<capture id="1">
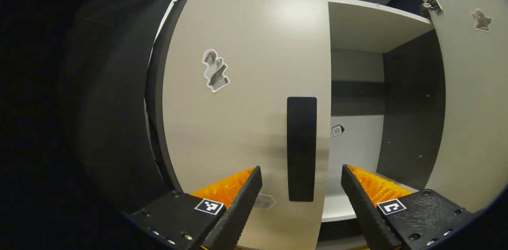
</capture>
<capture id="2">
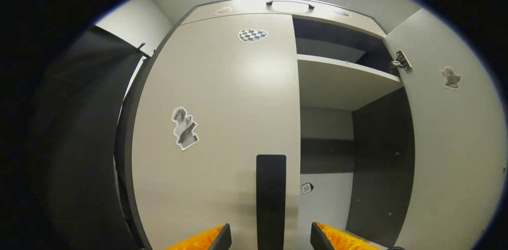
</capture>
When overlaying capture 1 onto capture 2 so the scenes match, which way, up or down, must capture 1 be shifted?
down
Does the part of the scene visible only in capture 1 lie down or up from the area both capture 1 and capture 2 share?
down
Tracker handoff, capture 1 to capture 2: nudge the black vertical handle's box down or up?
down
